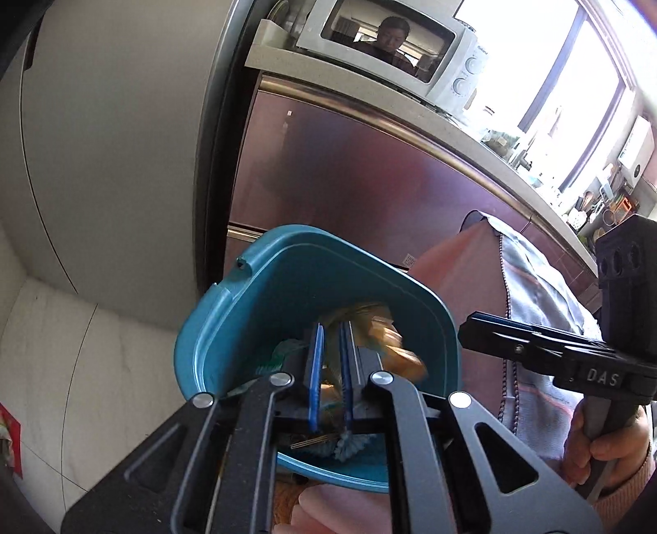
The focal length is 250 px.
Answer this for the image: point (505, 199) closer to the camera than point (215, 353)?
no
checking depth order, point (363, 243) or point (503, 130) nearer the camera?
It's point (363, 243).
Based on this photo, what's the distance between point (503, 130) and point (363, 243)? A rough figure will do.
Around 845 mm.
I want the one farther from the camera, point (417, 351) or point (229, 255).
Farther: point (229, 255)
